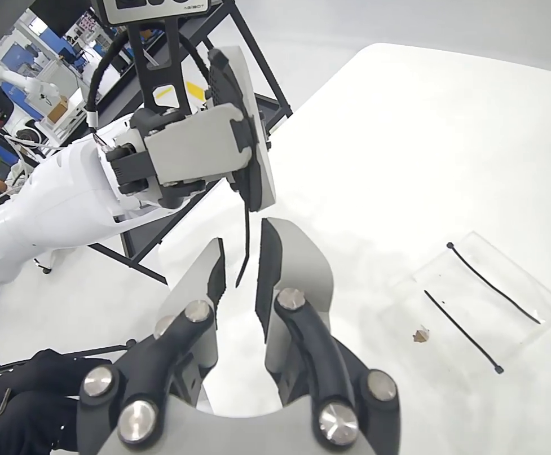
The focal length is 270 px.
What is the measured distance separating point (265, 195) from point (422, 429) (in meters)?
0.259

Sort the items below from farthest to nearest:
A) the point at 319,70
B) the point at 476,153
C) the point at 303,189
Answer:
1. the point at 319,70
2. the point at 303,189
3. the point at 476,153

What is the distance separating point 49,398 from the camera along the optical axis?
688 millimetres

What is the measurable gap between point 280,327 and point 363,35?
2.173 metres

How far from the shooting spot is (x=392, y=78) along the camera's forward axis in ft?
1.522

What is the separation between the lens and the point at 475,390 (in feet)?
0.770

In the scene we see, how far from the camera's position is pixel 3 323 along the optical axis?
190.5 centimetres

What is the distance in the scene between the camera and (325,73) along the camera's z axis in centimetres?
174.2

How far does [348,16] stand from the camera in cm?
197.0

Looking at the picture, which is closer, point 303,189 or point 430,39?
point 303,189

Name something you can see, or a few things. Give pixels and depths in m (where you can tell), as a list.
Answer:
- clear plastic sheet (544, 298)
- small brown scrap (419, 333): 0.273 m
- thin black zip tie (247, 244)

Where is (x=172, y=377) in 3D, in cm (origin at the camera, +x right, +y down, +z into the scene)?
(-2.6, 3.9, 6.6)

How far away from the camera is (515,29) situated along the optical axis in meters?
1.238

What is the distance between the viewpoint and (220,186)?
0.527m

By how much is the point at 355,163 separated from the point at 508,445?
1.092ft

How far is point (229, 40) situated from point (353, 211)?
2.913 meters

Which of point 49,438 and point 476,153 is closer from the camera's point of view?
point 476,153

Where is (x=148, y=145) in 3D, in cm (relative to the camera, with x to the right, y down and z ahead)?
(-5.2, -3.2, 10.6)
